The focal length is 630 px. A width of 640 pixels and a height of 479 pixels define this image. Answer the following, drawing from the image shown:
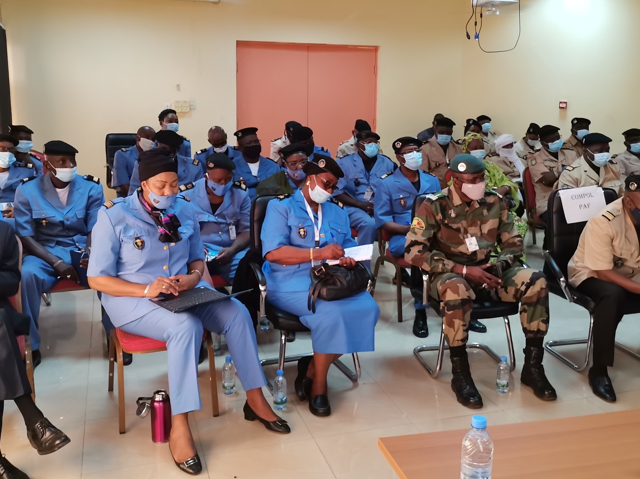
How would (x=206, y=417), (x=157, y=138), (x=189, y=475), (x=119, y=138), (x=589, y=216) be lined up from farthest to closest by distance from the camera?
(x=119, y=138) > (x=157, y=138) > (x=589, y=216) > (x=206, y=417) > (x=189, y=475)

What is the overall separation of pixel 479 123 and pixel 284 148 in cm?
482

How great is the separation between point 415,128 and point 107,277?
741cm

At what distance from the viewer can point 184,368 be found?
3.09 metres

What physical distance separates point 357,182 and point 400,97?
3873 millimetres

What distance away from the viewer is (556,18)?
28.4 ft

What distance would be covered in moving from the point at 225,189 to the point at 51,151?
3.93 ft

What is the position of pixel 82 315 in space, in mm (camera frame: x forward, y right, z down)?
(5104, -1855, 588)

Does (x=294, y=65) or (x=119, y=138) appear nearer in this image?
(x=119, y=138)

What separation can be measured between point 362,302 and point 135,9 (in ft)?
21.0

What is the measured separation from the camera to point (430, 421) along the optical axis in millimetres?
3441

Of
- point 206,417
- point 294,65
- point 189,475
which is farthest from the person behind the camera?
point 294,65

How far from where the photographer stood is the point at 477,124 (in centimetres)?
889

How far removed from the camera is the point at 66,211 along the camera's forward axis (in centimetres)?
452

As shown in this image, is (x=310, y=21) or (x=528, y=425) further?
(x=310, y=21)

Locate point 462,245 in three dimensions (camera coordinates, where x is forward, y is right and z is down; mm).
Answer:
(3875, 884, 35)

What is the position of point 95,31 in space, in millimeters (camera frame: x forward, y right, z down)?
(8269, -2918, -2715)

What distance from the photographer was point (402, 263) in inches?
184

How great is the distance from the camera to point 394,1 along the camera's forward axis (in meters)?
9.28

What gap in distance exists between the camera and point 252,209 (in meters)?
4.05

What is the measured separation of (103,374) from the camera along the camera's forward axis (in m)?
3.98

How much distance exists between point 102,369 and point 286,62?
6.27 meters

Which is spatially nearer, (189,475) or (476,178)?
(189,475)
